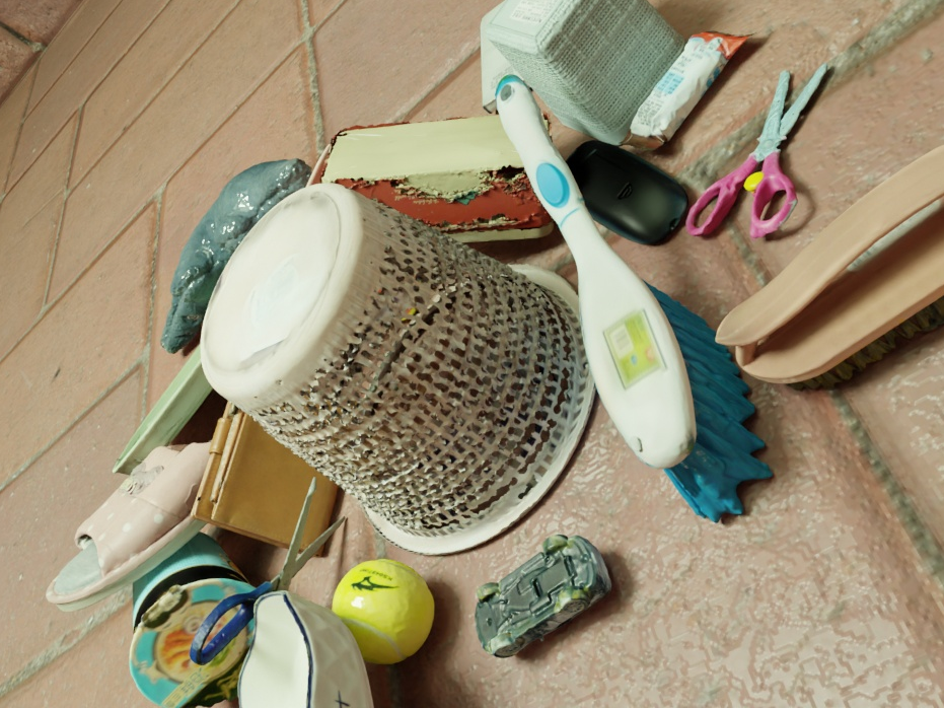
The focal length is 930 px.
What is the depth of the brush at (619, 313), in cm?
56.0
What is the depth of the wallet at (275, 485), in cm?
72.9
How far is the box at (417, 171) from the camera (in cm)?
68.9
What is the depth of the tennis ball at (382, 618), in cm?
59.7
